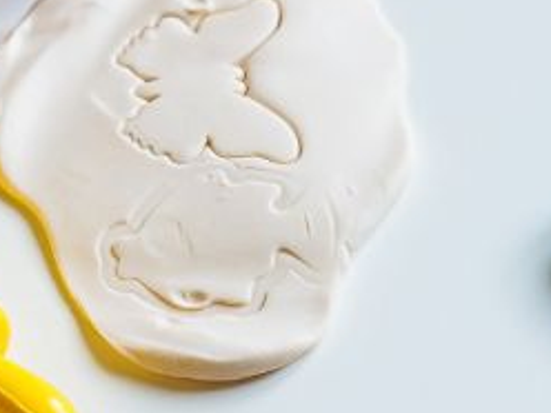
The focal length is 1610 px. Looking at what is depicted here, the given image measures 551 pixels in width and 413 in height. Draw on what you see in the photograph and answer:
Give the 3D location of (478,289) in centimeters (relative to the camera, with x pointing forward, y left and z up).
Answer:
(58, -7, -3)

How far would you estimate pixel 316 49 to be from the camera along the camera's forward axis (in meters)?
0.64

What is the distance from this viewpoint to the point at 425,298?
0.57 meters

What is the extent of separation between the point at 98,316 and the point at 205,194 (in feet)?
0.21

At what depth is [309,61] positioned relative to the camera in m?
0.64

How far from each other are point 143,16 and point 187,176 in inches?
3.5

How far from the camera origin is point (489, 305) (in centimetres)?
57

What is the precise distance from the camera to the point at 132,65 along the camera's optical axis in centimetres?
64

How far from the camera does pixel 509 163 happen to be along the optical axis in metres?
0.61

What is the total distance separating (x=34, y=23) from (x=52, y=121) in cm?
5

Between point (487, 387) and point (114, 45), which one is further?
point (114, 45)

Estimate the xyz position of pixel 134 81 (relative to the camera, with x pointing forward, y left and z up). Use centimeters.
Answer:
(64, 6, 5)

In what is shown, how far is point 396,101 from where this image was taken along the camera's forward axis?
2.06 feet

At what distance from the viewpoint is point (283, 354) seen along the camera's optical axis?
55 cm

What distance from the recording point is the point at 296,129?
62cm

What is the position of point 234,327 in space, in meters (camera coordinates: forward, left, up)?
(0.56, 0.01, -0.04)

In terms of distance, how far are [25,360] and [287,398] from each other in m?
0.09

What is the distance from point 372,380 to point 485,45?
0.54ft

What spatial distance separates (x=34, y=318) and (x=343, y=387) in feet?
0.37
